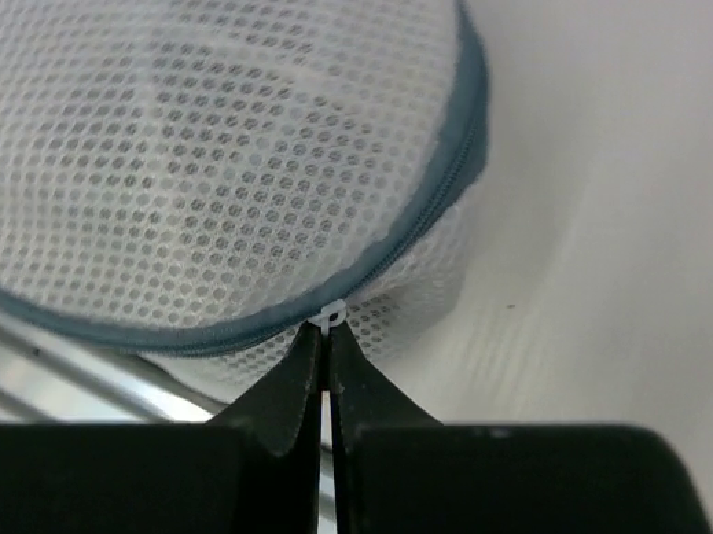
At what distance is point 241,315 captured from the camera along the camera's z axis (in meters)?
0.12

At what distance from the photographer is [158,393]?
0.27m

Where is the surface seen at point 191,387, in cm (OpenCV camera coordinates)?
(-8.2, 6.0, 26.3)

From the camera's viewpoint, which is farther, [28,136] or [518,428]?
[28,136]

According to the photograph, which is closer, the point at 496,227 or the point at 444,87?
the point at 444,87

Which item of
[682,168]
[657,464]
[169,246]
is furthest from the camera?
[682,168]

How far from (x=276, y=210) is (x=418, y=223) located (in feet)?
0.11

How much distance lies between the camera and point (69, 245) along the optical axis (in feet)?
0.41

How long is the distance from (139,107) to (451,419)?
189 mm

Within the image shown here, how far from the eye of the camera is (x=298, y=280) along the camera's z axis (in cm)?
12.5

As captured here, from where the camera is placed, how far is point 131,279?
0.405 ft

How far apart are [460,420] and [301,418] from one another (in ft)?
0.60

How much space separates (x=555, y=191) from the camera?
0.24 meters

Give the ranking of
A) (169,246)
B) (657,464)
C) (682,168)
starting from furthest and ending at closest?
(682,168)
(169,246)
(657,464)

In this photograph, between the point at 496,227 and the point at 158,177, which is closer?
the point at 158,177

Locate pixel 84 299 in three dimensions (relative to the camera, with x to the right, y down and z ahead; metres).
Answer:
(-0.064, 0.008, 0.123)

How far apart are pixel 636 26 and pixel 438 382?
7.19 inches

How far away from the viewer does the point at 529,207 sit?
24.5cm

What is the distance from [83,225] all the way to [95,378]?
0.18 m

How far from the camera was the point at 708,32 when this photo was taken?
237 millimetres

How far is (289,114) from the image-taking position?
0.13 m

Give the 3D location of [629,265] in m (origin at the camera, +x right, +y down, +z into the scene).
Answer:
(0.119, -0.001, 0.239)

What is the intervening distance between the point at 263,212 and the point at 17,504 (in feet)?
0.32
